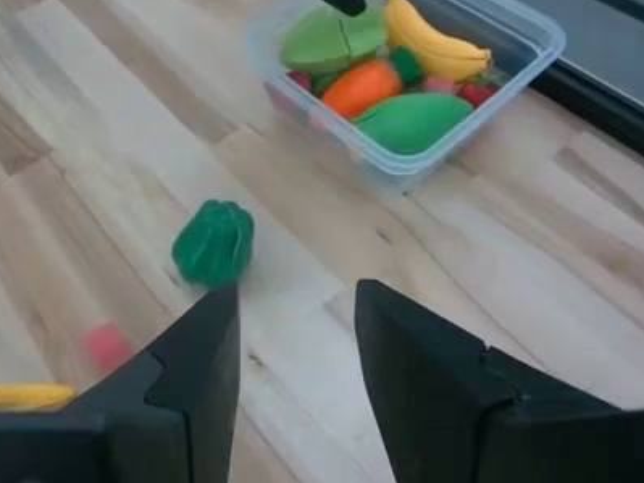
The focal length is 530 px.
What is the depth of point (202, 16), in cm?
48.9
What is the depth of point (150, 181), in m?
0.39
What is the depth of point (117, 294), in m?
0.35
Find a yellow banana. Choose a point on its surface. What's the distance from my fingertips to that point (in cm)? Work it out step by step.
Where the fingertips would meet: at (300, 300), depth ≈ 10.9 cm
Yellow banana: at (452, 60), depth ≈ 38.6 cm
Forward = object depth − fingertip depth = 38.6 − 10.9 = 27.7 cm
Right of the fingertips ≈ 14.0 cm
Down from the fingertips ≈ -12.9 cm
Straight-line distance = √(forward² + right² + down²) = √(27.7² + 14.0² + (-12.9)²) = 33.6 cm
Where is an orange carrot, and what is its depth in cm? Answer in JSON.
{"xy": [378, 78], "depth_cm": 37.8}
